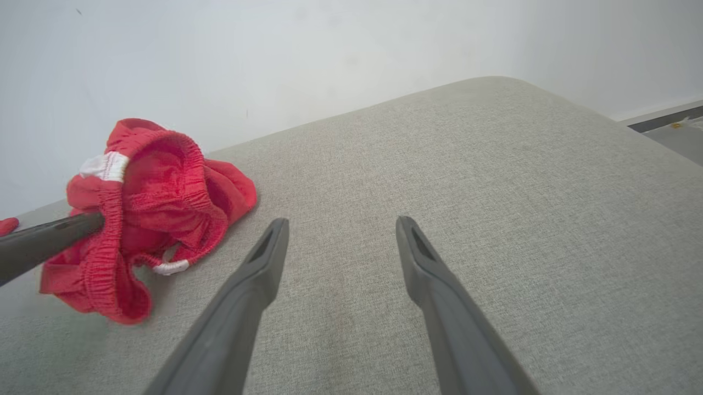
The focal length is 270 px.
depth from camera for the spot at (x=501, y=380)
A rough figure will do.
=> 0.05 m
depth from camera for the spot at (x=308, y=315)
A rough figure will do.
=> 0.18 m
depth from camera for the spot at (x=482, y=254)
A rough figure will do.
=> 0.18 m
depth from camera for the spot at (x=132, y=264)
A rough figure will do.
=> 0.20 m
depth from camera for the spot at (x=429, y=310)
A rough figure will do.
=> 0.08 m
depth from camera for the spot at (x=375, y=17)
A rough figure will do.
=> 0.48 m
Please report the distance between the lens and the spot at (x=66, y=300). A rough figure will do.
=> 0.16 m
